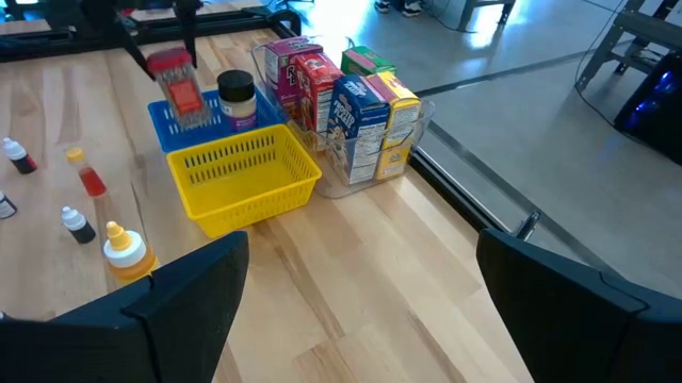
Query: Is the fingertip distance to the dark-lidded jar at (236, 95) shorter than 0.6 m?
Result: yep
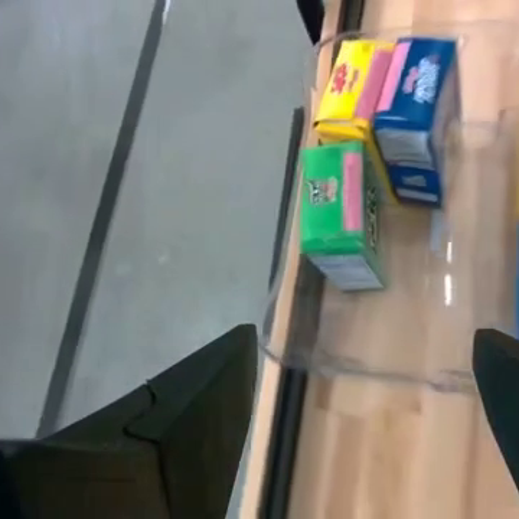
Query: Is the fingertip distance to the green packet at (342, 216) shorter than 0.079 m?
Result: nope
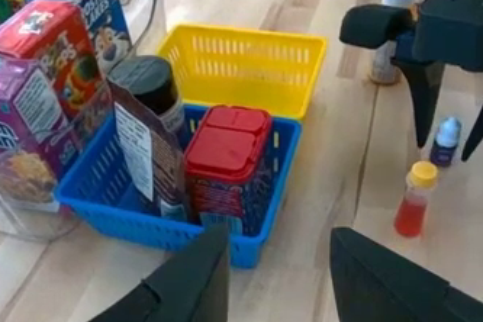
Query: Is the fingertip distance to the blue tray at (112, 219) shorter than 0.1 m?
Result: nope
